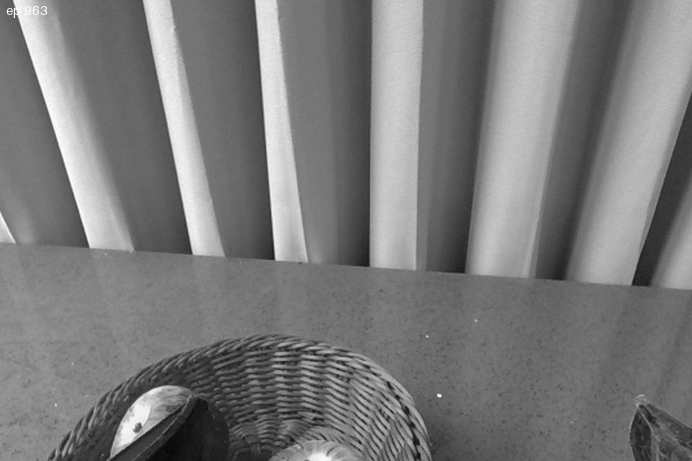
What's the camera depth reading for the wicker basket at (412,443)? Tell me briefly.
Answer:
About 32.7 centimetres.
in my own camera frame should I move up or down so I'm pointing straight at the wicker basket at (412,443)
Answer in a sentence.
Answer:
Move the hand down.
